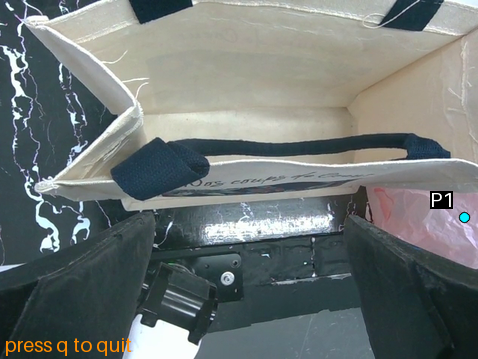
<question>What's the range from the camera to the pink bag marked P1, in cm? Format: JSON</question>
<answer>{"estimate_cm": 33.3}</answer>
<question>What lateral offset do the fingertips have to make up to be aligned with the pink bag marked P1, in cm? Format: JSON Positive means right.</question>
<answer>{"right_cm": 22.3}</answer>
